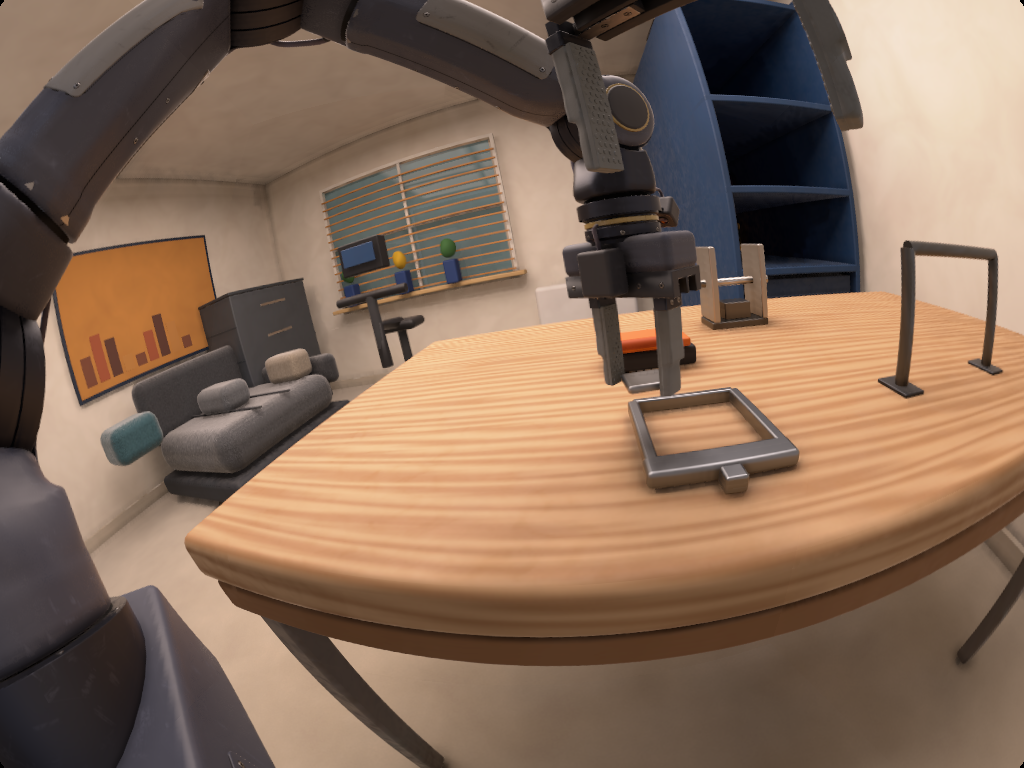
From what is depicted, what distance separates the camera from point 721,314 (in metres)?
0.704

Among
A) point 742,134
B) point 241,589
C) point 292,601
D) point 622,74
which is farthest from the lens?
point 622,74

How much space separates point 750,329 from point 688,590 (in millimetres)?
625

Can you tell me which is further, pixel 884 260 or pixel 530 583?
pixel 884 260

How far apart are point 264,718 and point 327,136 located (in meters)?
4.194

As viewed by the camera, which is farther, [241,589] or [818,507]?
[241,589]

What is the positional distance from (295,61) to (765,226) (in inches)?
131.35

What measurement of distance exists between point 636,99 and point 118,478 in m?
3.508

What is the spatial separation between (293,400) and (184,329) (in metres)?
1.513

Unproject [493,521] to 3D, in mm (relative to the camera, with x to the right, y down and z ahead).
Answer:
(-14, 106, 282)

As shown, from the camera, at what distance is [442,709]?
2.358 feet

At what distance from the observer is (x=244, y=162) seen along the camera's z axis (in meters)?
2.679

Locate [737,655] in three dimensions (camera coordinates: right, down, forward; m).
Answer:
(0.576, 0.693, 0.687)

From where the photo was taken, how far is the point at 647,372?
343 millimetres

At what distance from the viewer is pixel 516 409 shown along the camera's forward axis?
492 millimetres

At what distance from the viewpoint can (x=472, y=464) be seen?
1.229 ft

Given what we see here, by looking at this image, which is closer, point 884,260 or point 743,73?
point 884,260

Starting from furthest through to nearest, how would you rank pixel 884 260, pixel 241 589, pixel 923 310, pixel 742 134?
1. pixel 742 134
2. pixel 884 260
3. pixel 923 310
4. pixel 241 589

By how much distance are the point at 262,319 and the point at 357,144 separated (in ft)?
6.672

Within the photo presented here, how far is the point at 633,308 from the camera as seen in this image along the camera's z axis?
3229mm

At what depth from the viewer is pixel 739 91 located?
178.9cm

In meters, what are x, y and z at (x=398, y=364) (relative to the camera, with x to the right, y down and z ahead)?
(-1.215, -0.209, 3.983)

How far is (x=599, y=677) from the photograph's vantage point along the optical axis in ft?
2.471
